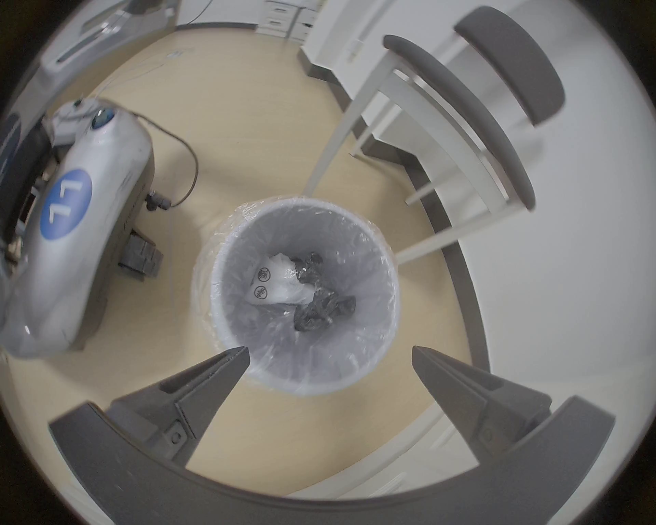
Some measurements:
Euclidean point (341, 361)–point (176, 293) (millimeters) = 361
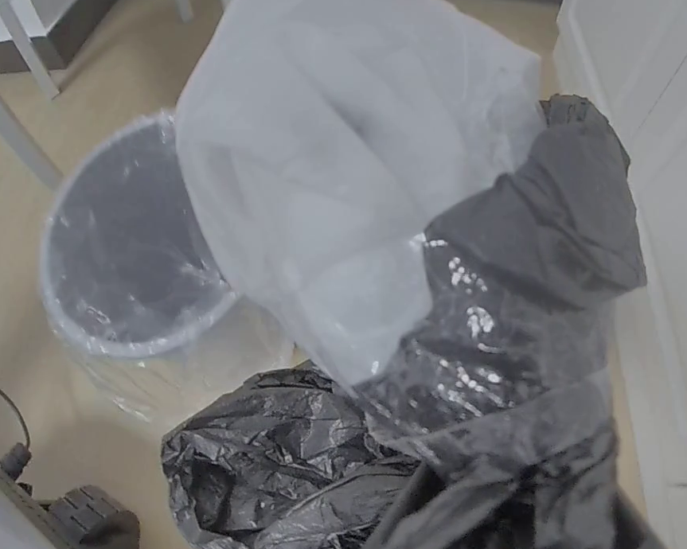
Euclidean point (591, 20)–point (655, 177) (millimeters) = 322
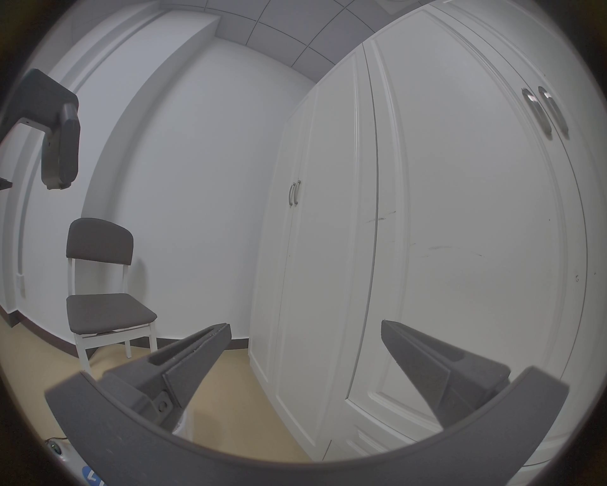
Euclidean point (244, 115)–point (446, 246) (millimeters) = 1593
